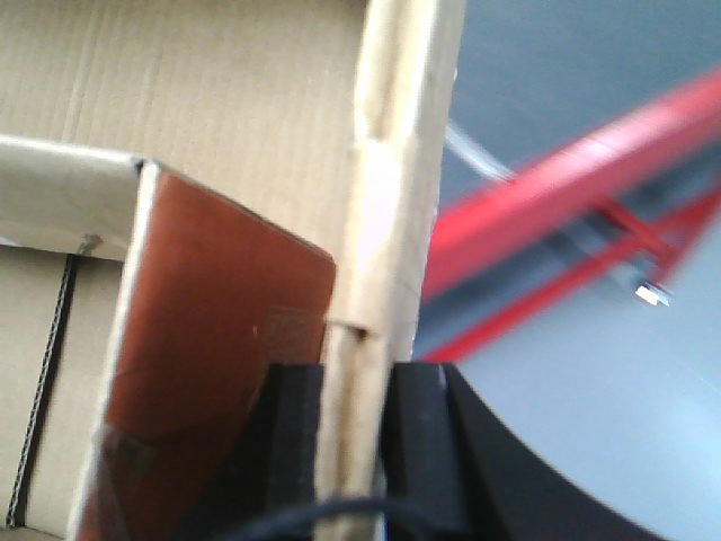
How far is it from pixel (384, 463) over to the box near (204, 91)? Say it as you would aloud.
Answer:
twenty-four centimetres
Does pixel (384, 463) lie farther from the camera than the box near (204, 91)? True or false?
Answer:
false
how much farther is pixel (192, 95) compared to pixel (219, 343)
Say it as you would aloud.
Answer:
sixteen centimetres
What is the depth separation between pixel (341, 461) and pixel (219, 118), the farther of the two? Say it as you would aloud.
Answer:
nineteen centimetres
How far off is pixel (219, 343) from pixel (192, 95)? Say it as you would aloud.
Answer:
twenty centimetres
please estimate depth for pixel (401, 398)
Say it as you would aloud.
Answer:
nine centimetres
